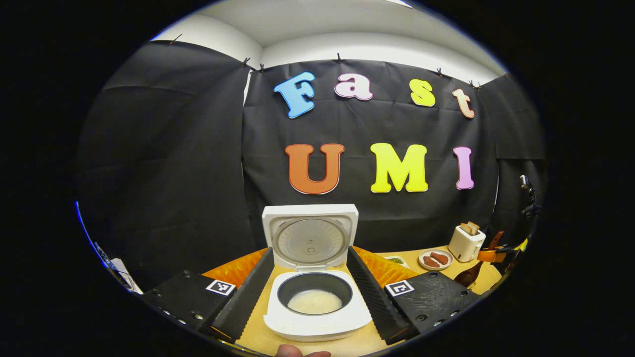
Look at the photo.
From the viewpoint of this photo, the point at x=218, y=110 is 0.623 m away.
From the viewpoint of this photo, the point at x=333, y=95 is 0.763 m away.
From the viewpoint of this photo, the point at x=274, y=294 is 0.286 m away.
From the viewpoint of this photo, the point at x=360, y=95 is 0.737 m away.
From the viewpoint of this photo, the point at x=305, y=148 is 0.813 m away.
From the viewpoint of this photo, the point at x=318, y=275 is 0.389 m away.
